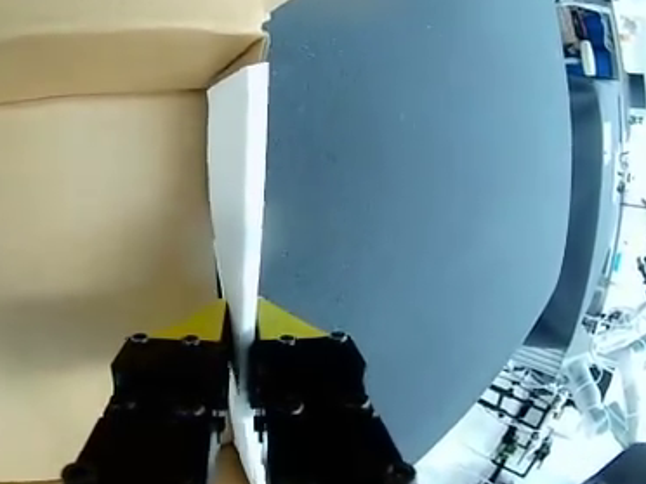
How far is the spot at pixel (360, 288) beyond the spot at pixel (13, 219) as seen from the camera?
A. 4.3 cm
B. 8.8 cm
C. 6.2 cm
B
How far is the spot at pixel (415, 219) beyond the spot at pixel (94, 207) as seen from the camera?
A. 4.1 cm
B. 41.9 cm
C. 19.2 cm
D. 8.8 cm
D
How far is the spot at pixel (551, 120) beyond the spot at pixel (110, 342) as seen from the camera?
A. 21.8 cm
B. 40.1 cm
A
Quick one: depth of the thin white side wall at (240, 176)?
A. 59.9 cm
B. 32.2 cm
C. 17.3 cm
D. 9.3 cm
D
Where along the depth axis is the spot at pixel (535, 156), counting from the camera?
A. 29.2 cm
B. 50.3 cm
C. 86.5 cm
D. 17.0 cm
A
How distant is the spot at pixel (13, 219) from the thin white side wall at (240, 176)?
A. 6.8 cm
B. 3.3 cm
A
